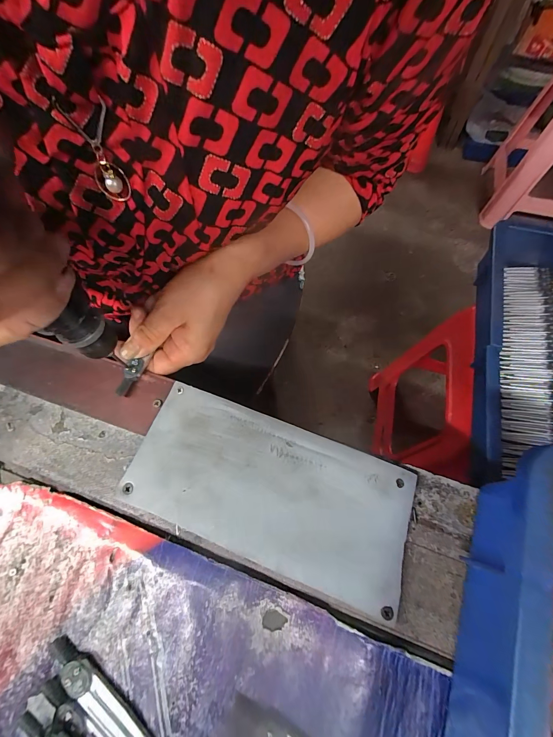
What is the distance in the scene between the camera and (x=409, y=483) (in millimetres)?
216

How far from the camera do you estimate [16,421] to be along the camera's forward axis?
250mm

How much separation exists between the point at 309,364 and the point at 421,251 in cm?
60.3

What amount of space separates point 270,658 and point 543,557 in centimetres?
16.3

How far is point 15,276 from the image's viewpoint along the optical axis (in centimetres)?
12.1

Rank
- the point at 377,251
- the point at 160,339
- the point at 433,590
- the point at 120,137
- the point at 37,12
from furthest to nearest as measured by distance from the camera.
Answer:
the point at 377,251 → the point at 160,339 → the point at 433,590 → the point at 120,137 → the point at 37,12

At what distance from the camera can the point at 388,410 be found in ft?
2.406

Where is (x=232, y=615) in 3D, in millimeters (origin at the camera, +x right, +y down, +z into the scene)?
(-29, 158, 195)

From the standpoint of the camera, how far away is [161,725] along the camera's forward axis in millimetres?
177

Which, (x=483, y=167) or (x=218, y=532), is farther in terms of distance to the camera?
(x=483, y=167)

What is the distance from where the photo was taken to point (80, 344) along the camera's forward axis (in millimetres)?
191

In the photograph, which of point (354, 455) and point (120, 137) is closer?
point (120, 137)

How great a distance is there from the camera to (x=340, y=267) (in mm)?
1117

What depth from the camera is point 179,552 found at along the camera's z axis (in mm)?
208

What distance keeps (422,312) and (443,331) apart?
45.9 centimetres

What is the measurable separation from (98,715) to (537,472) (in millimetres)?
278

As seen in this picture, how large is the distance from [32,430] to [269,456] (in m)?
0.195

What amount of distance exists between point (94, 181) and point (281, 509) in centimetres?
24.7

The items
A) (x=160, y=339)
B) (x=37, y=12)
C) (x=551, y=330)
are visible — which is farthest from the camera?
(x=551, y=330)

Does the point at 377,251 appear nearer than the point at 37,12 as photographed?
No

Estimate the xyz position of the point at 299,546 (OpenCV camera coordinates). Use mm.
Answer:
(15, 119, 202)

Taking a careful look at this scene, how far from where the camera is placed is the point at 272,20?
0.138 metres

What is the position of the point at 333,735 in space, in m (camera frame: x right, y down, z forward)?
(0.033, 0.211, 0.175)
